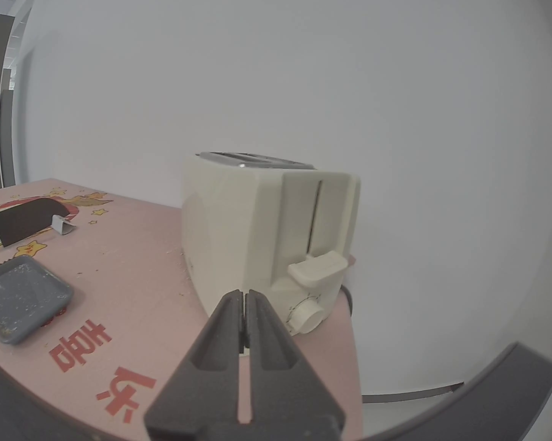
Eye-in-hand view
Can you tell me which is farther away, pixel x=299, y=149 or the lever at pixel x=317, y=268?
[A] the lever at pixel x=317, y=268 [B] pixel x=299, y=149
[B] pixel x=299, y=149
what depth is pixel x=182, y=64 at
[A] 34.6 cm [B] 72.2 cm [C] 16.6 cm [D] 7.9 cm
[A] 34.6 cm
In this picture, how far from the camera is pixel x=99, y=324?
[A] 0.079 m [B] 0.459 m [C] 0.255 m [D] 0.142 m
[D] 0.142 m
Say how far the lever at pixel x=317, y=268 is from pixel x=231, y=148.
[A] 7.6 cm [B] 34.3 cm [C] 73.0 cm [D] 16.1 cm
[B] 34.3 cm
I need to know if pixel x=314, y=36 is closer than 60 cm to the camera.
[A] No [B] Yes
[B] Yes
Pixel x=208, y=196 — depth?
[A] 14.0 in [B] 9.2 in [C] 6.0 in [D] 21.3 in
[C] 6.0 in
